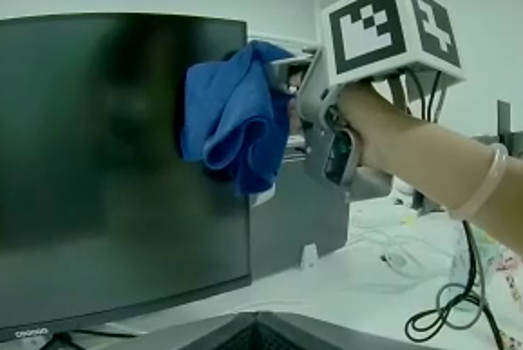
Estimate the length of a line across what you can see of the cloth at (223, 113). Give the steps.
Real span ≈ 11.9 cm
Edges: (181, 105), (287, 126)
Apparent span = √((287 - 181)² + (126 - 105)²) = 108 px
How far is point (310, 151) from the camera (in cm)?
24.0
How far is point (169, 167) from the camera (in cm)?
30.1
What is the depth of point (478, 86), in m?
2.096
